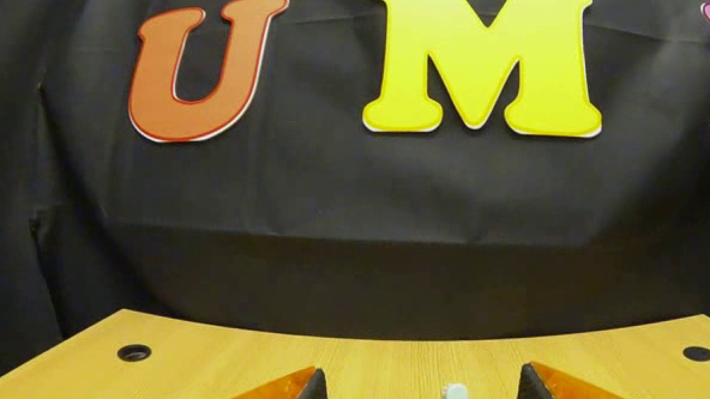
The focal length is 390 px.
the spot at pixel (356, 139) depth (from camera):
0.49 metres
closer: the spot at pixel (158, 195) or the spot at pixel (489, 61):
the spot at pixel (489, 61)
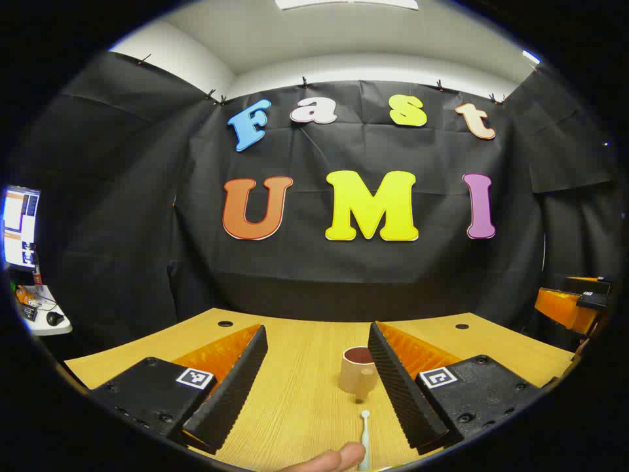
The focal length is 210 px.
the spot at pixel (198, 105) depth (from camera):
0.75 metres
